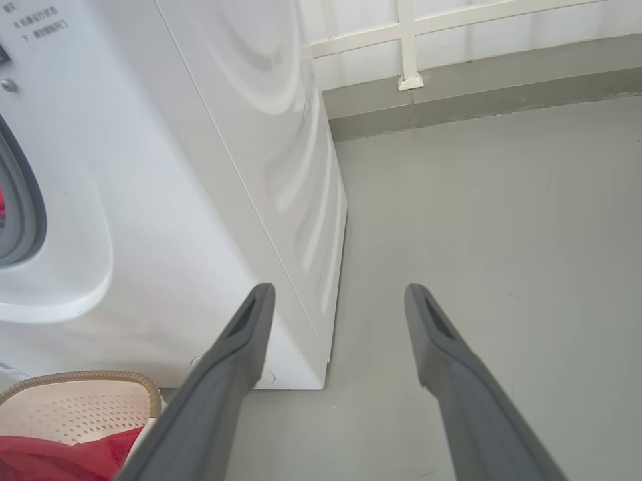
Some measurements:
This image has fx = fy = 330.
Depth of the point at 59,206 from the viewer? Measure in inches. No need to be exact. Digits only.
10

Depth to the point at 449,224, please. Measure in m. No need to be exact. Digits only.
0.59

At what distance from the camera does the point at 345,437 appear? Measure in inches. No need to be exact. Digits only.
15

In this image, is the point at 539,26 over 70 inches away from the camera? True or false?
False

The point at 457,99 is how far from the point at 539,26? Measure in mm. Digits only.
318

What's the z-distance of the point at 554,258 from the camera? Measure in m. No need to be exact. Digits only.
0.48

